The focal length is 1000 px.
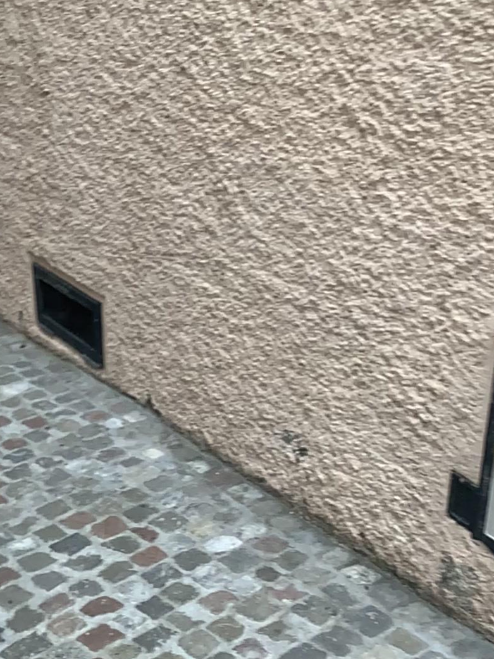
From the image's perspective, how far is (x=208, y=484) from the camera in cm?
317

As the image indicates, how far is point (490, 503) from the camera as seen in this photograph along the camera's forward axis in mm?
2288

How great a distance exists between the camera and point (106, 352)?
3.71 meters

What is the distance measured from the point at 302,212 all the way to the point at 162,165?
0.69m

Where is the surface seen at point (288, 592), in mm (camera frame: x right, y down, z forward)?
(109, 683, 2595)

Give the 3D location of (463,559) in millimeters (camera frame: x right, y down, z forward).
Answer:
(522, 557, 2425)

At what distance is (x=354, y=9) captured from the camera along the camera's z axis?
234 cm

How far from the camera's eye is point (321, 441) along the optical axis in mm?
2841

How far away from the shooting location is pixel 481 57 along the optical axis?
206 cm

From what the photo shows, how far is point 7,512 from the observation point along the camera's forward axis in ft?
9.82

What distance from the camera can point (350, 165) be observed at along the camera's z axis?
2.49 meters

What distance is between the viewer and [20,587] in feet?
8.57

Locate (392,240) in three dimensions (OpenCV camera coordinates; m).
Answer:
(0.35, -0.21, 2.41)
